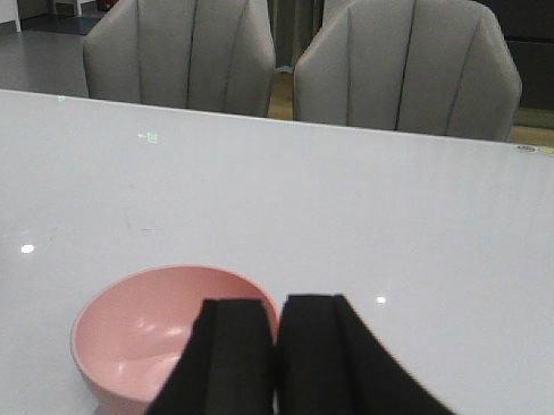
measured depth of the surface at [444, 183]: 71.5 centimetres
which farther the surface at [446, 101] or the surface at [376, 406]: The surface at [446, 101]
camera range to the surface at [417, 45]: 126.0 centimetres
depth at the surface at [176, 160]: 76.0 centimetres
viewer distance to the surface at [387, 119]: 130.8 centimetres
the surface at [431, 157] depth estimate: 79.0 centimetres
